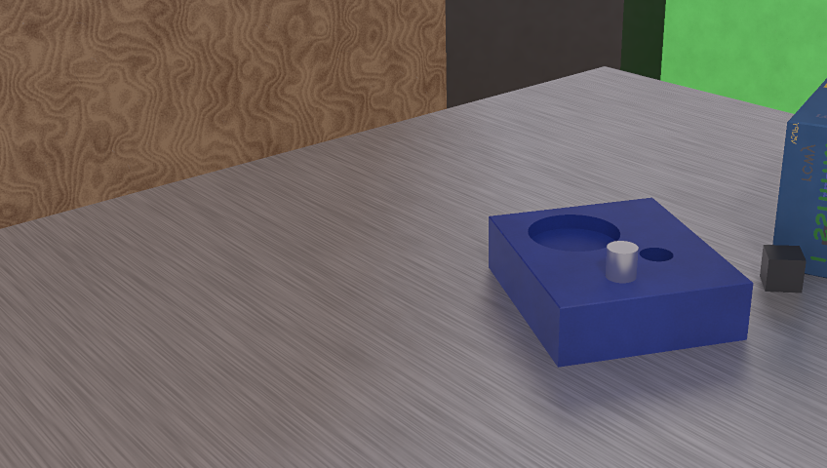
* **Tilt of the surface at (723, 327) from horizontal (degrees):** 90
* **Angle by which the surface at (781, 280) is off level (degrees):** 90
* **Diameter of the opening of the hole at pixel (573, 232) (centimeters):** 4.5
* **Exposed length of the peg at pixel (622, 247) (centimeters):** 1.4
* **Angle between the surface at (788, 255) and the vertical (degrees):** 88
